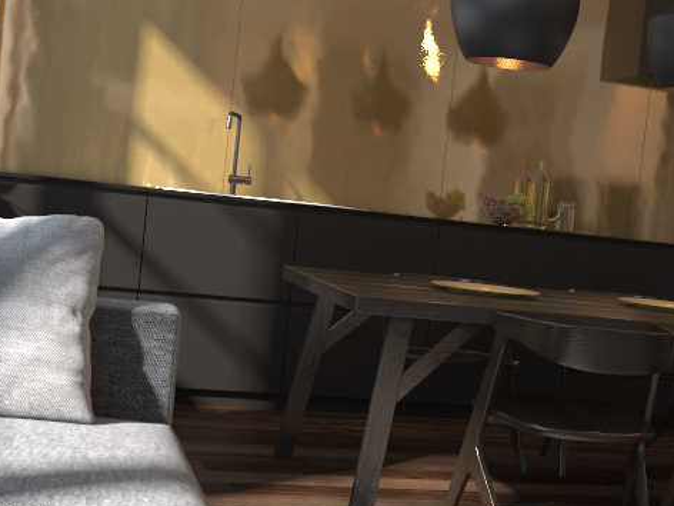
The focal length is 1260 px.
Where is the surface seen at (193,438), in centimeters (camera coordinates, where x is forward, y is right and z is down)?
(468, -52, 68)

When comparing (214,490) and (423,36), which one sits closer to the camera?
(214,490)

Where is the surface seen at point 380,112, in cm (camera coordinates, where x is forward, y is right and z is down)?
(617, 21, -68)

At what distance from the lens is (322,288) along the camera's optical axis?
3771 millimetres

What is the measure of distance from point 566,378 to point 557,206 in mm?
1877

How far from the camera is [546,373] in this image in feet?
18.7

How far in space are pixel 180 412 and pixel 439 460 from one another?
113 centimetres

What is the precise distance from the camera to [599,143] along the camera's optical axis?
6430 mm

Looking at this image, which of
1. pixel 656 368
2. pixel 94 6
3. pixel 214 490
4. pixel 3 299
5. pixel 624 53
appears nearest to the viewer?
pixel 3 299

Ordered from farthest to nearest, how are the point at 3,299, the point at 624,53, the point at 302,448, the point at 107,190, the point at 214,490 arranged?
the point at 624,53
the point at 107,190
the point at 302,448
the point at 214,490
the point at 3,299

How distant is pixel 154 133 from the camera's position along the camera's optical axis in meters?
5.94

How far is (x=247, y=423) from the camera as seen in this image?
5.06 meters

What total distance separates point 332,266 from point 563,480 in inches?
57.9

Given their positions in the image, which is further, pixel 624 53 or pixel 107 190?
pixel 624 53

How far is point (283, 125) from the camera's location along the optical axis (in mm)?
6070

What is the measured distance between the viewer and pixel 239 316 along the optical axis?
5369 millimetres

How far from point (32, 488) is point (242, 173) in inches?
162

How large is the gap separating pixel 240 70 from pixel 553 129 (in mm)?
1605

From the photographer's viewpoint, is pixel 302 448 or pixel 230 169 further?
pixel 230 169

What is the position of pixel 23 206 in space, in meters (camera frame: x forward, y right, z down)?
(5.16, -1.24, -0.18)

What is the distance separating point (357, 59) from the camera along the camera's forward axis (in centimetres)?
613

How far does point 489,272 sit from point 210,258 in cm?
123

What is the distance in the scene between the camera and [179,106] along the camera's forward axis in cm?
596
